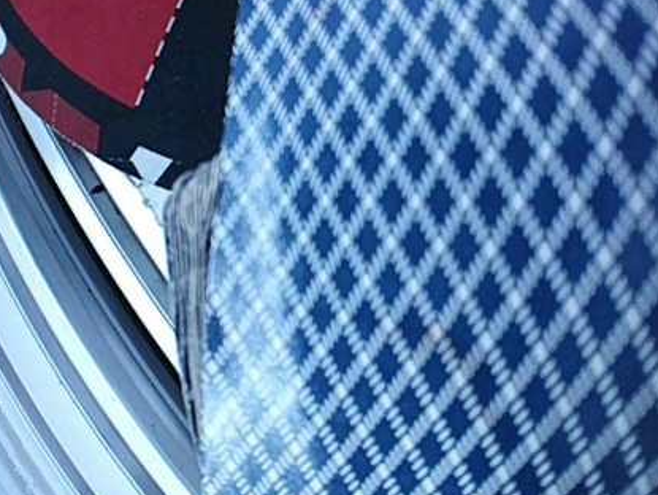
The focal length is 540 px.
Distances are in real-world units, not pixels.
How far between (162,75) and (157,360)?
0.092 metres

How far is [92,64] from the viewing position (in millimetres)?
150

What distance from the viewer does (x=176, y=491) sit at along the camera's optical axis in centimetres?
15.2

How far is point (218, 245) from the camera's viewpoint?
47mm

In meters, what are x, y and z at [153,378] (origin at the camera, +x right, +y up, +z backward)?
(-0.058, -0.043, -0.169)

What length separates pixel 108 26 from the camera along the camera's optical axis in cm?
14.8

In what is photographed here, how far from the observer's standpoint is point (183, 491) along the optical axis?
15.2 centimetres

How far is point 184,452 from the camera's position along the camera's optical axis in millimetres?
156

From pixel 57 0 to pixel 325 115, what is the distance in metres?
0.164

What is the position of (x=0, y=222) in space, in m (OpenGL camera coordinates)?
(-0.118, 0.007, -0.170)

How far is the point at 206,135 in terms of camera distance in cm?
13.8

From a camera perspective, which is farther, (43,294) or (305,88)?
(43,294)

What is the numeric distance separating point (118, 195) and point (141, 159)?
3.8 centimetres

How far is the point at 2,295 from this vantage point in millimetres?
172

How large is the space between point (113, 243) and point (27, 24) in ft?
0.278

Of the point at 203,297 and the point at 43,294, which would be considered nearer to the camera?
the point at 203,297

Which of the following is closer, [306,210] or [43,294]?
[306,210]

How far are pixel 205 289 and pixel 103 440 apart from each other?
140mm

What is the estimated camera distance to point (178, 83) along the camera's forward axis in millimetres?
140

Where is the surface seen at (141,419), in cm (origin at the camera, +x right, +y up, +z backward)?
(-5.8, -5.4, -15.7)

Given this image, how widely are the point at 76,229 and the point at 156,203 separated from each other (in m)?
0.058
